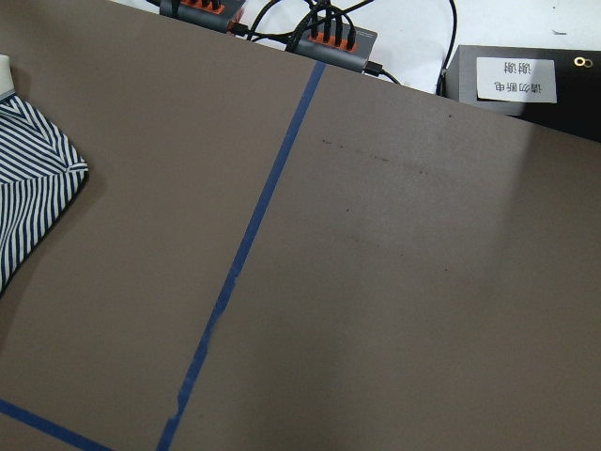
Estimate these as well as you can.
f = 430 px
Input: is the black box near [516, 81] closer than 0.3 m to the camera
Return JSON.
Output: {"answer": false}
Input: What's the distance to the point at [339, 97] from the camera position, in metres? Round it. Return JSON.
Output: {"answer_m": 0.42}
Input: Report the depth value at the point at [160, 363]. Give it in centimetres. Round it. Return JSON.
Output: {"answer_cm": 38}
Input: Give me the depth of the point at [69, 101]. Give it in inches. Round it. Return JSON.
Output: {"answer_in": 17}
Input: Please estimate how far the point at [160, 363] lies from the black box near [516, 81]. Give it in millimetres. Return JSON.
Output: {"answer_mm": 446}
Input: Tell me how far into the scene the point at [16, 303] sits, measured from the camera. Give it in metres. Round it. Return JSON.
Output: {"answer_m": 0.39}
